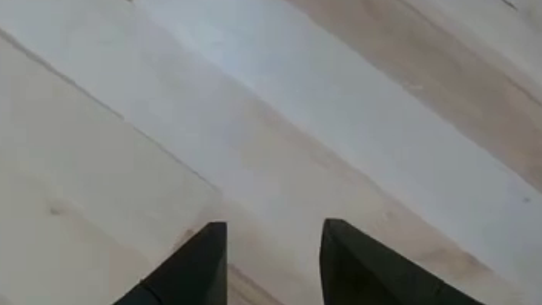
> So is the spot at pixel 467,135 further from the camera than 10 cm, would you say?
yes
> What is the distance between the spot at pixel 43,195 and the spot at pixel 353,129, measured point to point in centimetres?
approx. 14.0 cm
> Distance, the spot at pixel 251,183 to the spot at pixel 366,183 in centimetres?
approx. 5.3 cm
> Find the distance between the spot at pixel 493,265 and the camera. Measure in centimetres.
approx. 23.9 cm
